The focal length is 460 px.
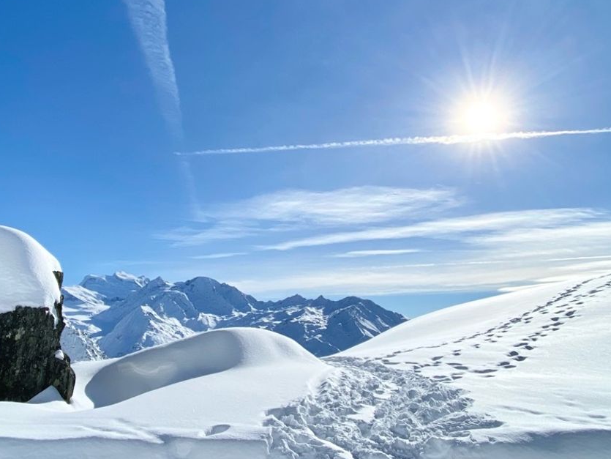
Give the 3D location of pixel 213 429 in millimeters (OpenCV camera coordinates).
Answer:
(-1477, 3126, 7367)

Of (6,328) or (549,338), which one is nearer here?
(6,328)

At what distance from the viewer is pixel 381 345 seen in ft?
72.9

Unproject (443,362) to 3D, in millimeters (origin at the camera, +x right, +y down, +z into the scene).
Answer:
(4064, 3934, 14576)

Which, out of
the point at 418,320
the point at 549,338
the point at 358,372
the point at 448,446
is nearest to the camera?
the point at 448,446

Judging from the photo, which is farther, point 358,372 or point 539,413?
point 358,372

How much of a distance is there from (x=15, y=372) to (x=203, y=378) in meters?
4.36

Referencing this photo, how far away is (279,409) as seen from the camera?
853 cm

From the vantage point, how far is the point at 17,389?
10.4 metres

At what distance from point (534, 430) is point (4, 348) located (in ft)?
35.0

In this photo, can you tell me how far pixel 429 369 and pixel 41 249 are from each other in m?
11.4

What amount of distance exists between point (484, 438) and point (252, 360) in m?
7.12

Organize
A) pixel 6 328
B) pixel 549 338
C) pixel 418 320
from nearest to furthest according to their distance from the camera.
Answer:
pixel 6 328
pixel 549 338
pixel 418 320

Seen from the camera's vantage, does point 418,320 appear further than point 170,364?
Yes

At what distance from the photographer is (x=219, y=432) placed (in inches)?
286

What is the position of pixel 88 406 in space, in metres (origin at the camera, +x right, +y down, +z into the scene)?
(-5.60, 4.55, 11.73)

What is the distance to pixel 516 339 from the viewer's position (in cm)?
1714

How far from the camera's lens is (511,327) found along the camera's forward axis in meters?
19.8

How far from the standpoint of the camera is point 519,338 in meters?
17.2

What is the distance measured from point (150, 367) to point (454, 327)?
15419 millimetres

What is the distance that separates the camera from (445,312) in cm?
2927

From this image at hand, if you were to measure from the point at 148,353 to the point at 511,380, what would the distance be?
10.2 meters

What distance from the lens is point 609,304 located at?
20.0 meters
